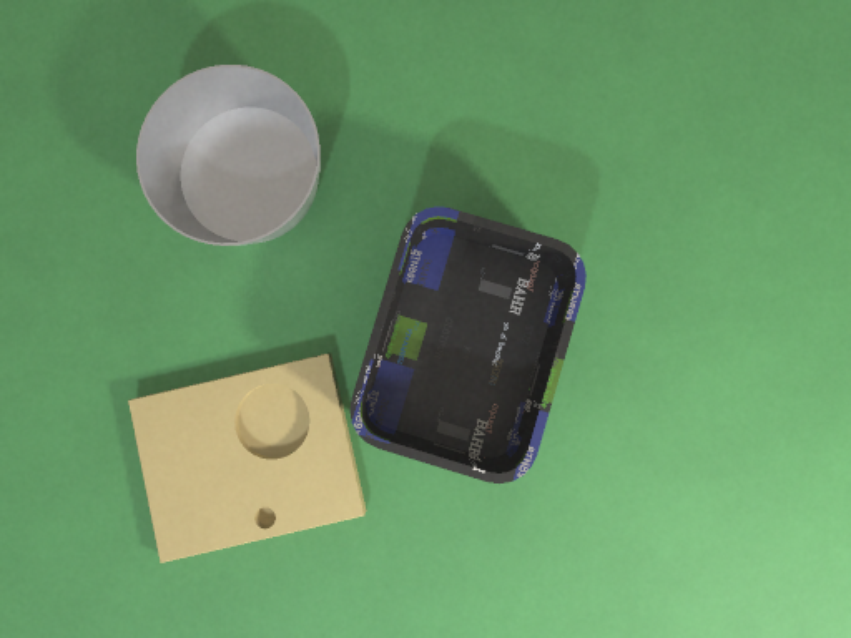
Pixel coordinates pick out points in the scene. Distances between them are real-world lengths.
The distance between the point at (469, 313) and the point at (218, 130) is 18.2 centimeters.
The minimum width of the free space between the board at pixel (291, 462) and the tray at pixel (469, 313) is 1.1 centimeters.
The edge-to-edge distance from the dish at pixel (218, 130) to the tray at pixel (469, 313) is 5.3 centimeters.
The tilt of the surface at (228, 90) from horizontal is 77°.
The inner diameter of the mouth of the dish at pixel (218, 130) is 9.4 centimeters.
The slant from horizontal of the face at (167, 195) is 77°.
